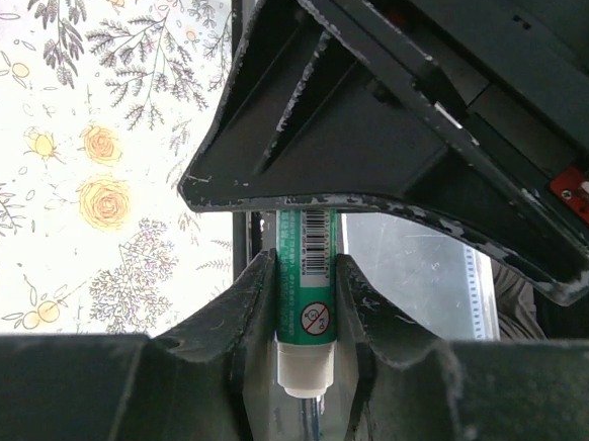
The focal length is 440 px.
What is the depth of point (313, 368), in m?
0.13
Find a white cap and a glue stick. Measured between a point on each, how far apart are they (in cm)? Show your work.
White cap: pixel (306, 361), depth ≈ 13.1 cm
Glue stick: pixel (306, 229), depth ≈ 13.2 cm
Difference in the image plane ≈ 4.0 cm
Depth difference = 13.2 - 13.1 = 0.1 cm
Total distance = sqrt(difference in the image plane^2 + depth difference^2) = sqrt(4.0^2 + 0.1^2) = 4.0 cm
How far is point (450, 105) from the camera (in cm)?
10.1
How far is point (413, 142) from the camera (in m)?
0.10
